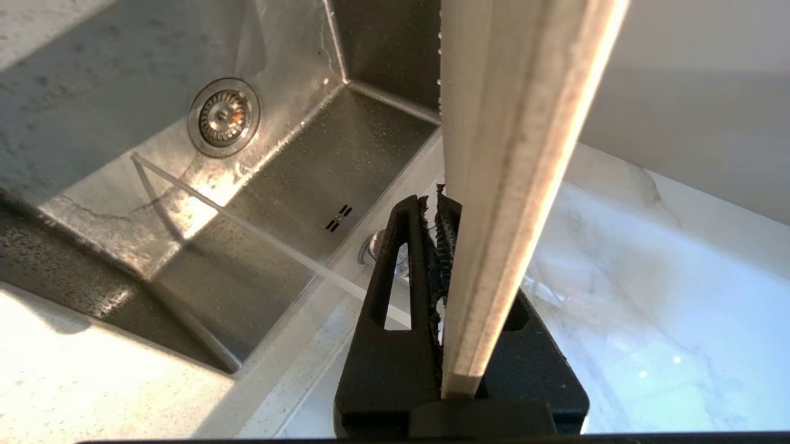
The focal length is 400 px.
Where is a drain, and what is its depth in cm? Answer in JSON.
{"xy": [226, 106], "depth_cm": 55.2}
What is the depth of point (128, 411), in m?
0.351
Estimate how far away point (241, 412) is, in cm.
52.1
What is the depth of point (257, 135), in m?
0.622
